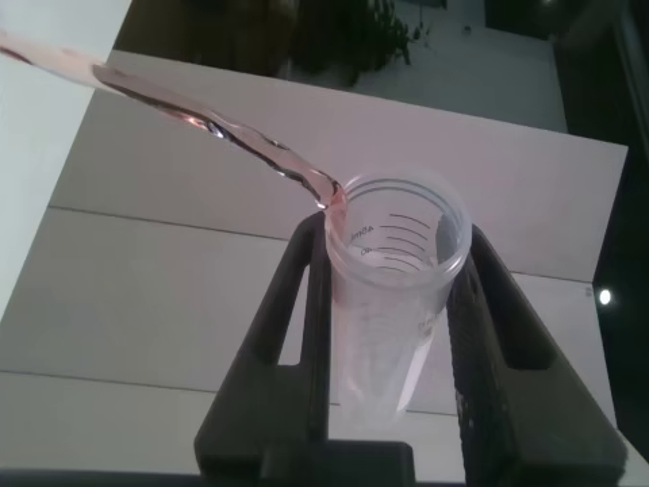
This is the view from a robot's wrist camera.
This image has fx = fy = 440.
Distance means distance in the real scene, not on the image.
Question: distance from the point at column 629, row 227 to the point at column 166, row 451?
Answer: about 336cm

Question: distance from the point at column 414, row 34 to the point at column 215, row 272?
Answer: about 317cm

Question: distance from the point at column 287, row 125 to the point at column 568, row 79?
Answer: about 355cm

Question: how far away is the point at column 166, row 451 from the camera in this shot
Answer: about 82cm

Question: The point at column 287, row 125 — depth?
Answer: about 110cm

